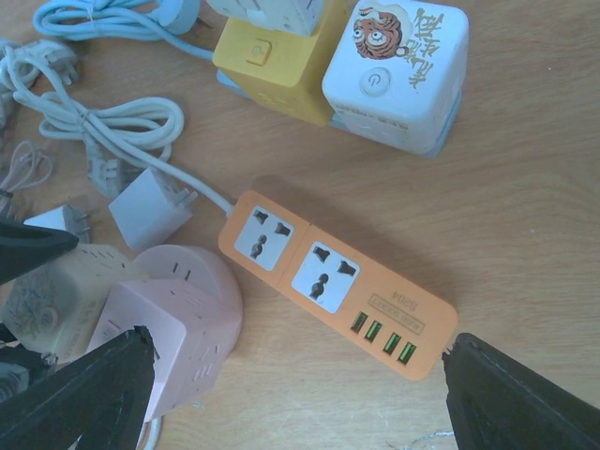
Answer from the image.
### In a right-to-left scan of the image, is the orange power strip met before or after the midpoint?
Before.

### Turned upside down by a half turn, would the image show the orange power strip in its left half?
Yes.

